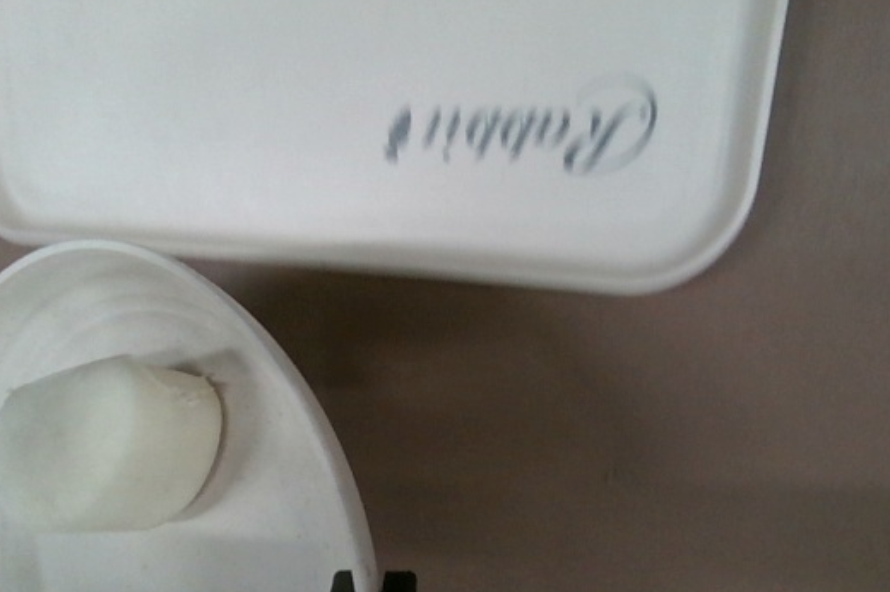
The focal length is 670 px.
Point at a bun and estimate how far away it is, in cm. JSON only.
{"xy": [112, 440], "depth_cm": 18.2}
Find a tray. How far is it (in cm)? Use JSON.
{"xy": [361, 110], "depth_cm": 22.1}
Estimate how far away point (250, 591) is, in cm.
19.6
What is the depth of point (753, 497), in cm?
21.3
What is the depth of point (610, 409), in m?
0.221
